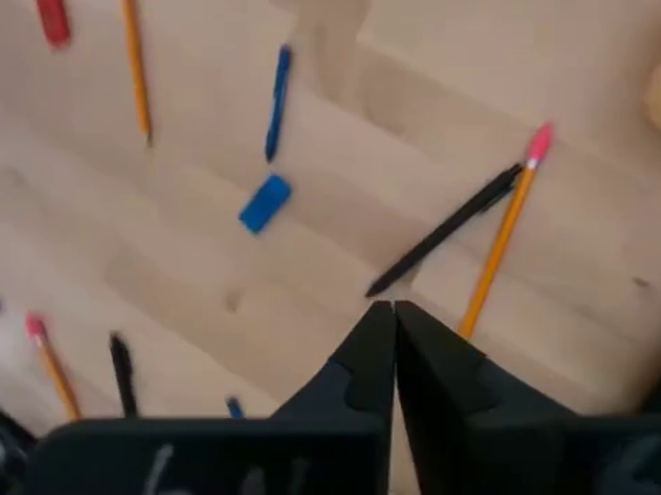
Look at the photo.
**Please report the distance between the lens and the black pen at x=446, y=228.
Options: 12.2 inches | 7.6 inches | 19.6 inches**
12.2 inches

**So how far is the black pen at x=446, y=228 from pixel x=53, y=118?
Options: 29.7 inches | 14.3 inches**
14.3 inches

**nearer the camera? pixel x=561, y=426 or the pencil at x=504, y=233
Options: the pencil at x=504, y=233 | pixel x=561, y=426**
pixel x=561, y=426

**Which is at a greater distance from the camera, pixel x=131, y=88 or pixel x=591, y=25?
Options: pixel x=131, y=88 | pixel x=591, y=25**
pixel x=131, y=88

**Between pixel x=591, y=25 and the pencil at x=504, y=233, how far is it?
Options: 5.6 inches | 0.8 inches | 3.0 inches | 1.6 inches**
5.6 inches

**Is pixel x=121, y=41 at less than 6.4 inches from the camera?
Options: Yes | No**
No

**For my depth test, please say which of pixel x=634, y=319 and pixel x=53, y=118 is the farther object.
Options: pixel x=53, y=118 | pixel x=634, y=319**
pixel x=53, y=118

